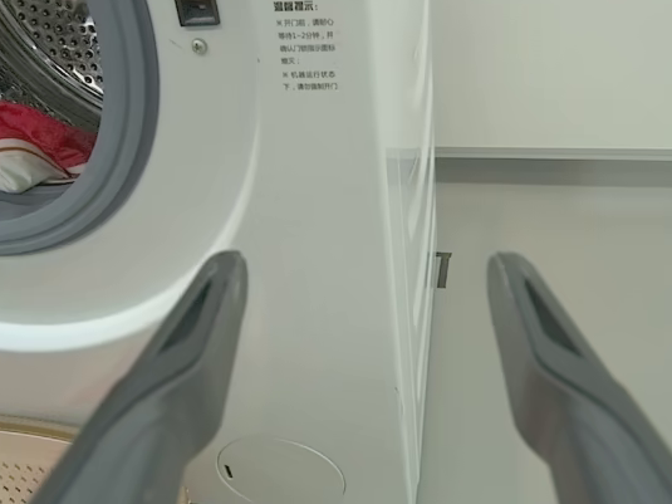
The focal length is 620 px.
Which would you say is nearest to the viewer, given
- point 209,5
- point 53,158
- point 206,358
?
point 206,358

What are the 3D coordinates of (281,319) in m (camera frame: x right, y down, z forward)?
(-0.038, 0.046, 0.419)

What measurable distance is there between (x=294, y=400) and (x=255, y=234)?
154 millimetres

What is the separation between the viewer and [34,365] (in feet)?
1.58

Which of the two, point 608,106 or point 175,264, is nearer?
point 175,264

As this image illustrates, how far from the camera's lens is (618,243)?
0.90 m

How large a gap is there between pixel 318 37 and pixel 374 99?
0.04 m

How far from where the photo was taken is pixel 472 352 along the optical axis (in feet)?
2.47

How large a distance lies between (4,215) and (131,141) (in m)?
0.14

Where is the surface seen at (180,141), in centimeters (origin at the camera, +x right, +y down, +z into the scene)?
(-9.6, -6.8, 37.3)

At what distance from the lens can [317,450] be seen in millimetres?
503

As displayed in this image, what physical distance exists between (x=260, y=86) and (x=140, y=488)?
28.1 cm

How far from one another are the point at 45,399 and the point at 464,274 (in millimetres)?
571

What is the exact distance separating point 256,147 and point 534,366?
277 millimetres

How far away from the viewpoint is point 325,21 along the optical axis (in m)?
0.30

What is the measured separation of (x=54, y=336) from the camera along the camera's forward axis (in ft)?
1.55

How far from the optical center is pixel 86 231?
1.391 ft

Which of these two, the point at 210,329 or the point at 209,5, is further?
the point at 209,5

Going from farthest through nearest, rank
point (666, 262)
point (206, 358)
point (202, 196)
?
1. point (666, 262)
2. point (202, 196)
3. point (206, 358)

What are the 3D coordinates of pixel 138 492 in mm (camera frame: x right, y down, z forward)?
(-23, 27, 69)

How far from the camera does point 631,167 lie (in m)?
1.08

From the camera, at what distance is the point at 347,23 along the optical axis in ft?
0.99

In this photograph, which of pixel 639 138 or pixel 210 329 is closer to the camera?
pixel 210 329
